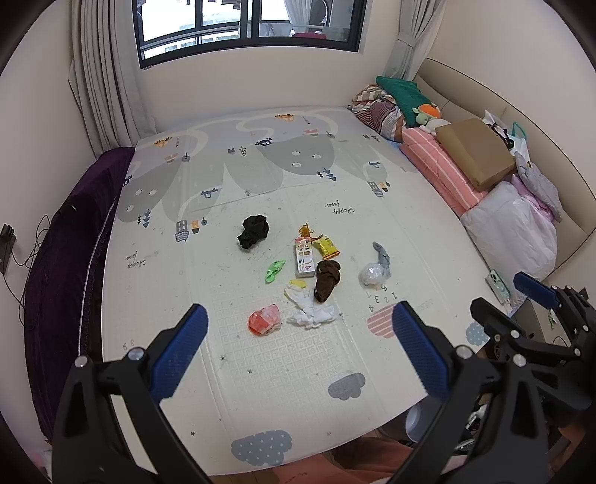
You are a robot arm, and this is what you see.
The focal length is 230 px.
(1) How far is the grey scrap near [382, 257] located from the point at [220, 200]?
Solution: 62.9 cm.
(2) Are the camera and the grey scrap near [382, 257] separated by more than 40 cm?
Solution: Yes.
(3) Depth reading at the point at [193, 134]?
Solution: 114.3 cm.
(4) Compared with the point at [251, 343], is the point at [186, 62] closer to the camera?
Solution: No.
